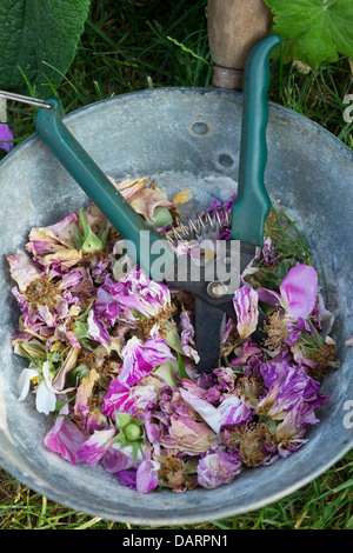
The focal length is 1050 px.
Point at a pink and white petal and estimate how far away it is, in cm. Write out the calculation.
Position in the image: (299, 291)
Edges: (295, 319), (304, 265)
Size in pixels = √((304 − 295)² + (319 − 265)²) = 55 px
Actual size ≈ 3.4 cm
Depth = focal length × actual size ÷ size in pixels = 1050 × 3.4 ÷ 55 = 64.9 cm
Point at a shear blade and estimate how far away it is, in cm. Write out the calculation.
Position in the image: (208, 334)
Edges: (207, 301), (210, 372)
Size in pixels = √((210 − 207)² + (372 − 301)²) = 71 px
Actual size ≈ 4.5 cm
Depth = focal length × actual size ÷ size in pixels = 1050 × 4.5 ÷ 71 = 66.5 cm
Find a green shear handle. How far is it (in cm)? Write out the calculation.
Position in the image: (253, 148)
Edges: (248, 242), (262, 40)
Size in pixels = √((262 − 248)² + (242 − 40)²) = 202 px
Actual size ≈ 12.7 cm
Depth = focal length × actual size ÷ size in pixels = 1050 × 12.7 ÷ 202 = 66.0 cm
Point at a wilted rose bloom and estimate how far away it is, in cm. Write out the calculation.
Position in the image: (131, 298)
Edges: (94, 302), (170, 293)
Size in pixels = √((170 − 94)² + (302 − 293)²) = 77 px
Actual size ≈ 4.8 cm
Depth = focal length × actual size ÷ size in pixels = 1050 × 4.8 ÷ 77 = 65.5 cm
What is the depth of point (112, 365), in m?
0.660
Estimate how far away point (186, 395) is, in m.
0.640
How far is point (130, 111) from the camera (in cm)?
70.8
